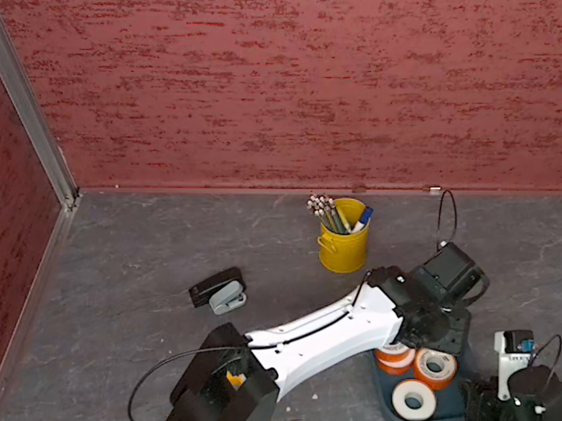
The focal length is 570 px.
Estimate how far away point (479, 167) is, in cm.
122.2
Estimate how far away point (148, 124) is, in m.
1.130
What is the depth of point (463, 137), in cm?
116.0
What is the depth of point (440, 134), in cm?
115.3
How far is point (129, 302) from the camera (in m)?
1.054
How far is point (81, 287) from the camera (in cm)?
107.9
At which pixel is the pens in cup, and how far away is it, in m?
(323, 205), 0.979 m
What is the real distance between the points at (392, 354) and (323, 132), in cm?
47.5
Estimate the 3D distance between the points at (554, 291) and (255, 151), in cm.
65.5
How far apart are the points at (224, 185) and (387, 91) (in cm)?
42.0
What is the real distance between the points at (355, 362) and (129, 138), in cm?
64.8
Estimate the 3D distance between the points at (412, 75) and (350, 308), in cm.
58.7
